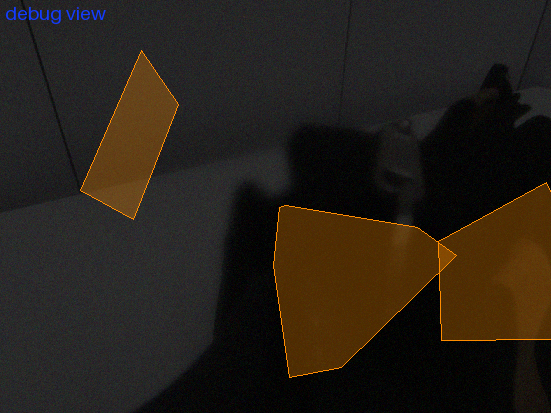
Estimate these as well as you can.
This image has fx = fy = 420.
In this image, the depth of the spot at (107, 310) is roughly 0.35 meters.
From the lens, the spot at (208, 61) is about 0.53 meters away.
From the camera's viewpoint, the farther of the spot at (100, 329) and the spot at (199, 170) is the spot at (199, 170).
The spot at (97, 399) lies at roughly 0.28 meters from the camera.
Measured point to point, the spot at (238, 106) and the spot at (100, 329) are 0.34 meters apart.
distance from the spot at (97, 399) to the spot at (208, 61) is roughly 0.39 meters
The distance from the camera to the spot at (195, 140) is 0.58 meters.
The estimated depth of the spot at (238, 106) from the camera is 0.58 meters.
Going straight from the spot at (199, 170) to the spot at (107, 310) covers 0.22 meters.
